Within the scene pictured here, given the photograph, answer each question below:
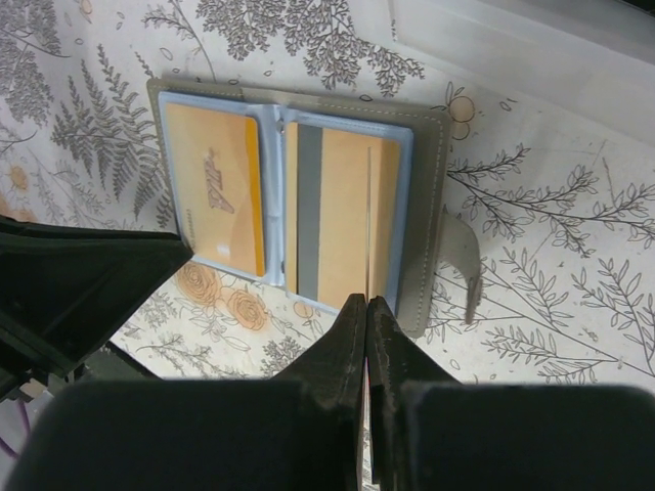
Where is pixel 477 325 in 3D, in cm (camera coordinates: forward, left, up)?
(19.5, -6.8, -3.6)

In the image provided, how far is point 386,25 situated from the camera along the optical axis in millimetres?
132

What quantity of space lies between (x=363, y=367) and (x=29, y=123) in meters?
0.325

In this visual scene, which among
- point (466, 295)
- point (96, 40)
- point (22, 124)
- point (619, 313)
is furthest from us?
point (22, 124)

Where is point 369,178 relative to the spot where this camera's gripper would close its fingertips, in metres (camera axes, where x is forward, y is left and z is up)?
(0.031, -0.004, 0.047)

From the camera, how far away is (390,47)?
0.458 feet

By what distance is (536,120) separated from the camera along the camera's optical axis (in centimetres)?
15.3

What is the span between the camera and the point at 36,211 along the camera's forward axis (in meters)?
0.354

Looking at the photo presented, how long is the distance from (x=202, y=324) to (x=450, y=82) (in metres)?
0.219

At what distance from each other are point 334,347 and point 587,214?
0.381ft

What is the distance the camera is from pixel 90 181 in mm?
304

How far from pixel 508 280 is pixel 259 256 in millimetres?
122

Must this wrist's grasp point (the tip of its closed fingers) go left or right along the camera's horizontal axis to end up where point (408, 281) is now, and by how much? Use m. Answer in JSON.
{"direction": "right", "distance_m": 0.023}

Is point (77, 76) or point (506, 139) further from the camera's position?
point (77, 76)

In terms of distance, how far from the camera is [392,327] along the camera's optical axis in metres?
0.110

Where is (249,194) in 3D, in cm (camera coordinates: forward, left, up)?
(21.8, 3.7, 2.4)

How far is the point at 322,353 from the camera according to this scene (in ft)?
0.305

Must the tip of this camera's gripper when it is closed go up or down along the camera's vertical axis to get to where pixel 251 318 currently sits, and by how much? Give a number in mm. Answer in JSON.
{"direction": "down", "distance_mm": 24}

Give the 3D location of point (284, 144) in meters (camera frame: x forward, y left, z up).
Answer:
(0.197, 0.018, 0.044)

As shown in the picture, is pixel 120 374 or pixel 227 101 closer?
pixel 227 101

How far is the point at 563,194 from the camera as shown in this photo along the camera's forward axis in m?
0.157

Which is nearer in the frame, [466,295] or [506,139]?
[506,139]

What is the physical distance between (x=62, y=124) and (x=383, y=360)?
0.961 ft

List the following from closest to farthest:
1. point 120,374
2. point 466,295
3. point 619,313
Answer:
point 619,313 < point 466,295 < point 120,374

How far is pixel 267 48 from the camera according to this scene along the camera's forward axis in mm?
201

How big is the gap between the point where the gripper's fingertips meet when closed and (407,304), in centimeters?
6.1

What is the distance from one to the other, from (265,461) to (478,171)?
0.525 feet
